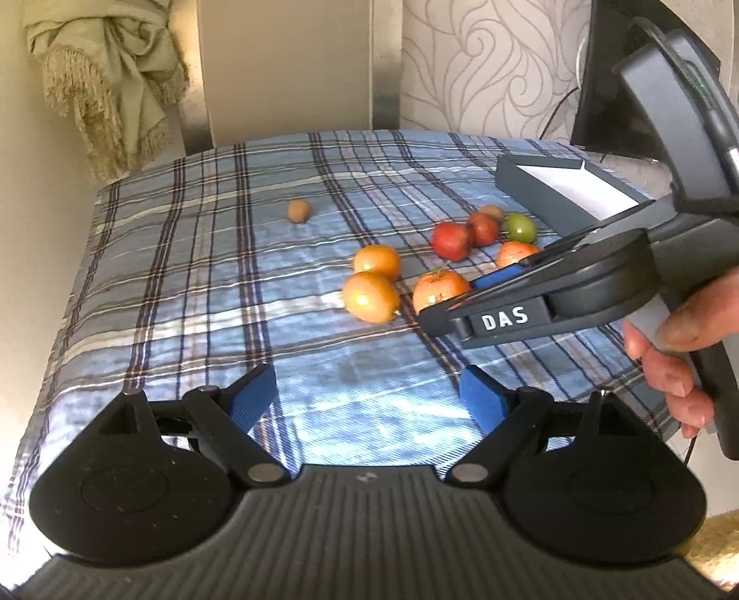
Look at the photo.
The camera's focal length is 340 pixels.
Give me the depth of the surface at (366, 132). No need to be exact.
0.48 m
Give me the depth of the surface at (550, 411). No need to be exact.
0.08 m
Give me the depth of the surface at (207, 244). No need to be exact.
0.30 m
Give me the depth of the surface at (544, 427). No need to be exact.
0.08 m
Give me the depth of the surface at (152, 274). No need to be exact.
0.27 m
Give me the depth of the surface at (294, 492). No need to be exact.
0.05 m
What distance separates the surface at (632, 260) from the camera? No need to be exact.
0.08 m
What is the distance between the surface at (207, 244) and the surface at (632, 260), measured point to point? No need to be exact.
0.32 m
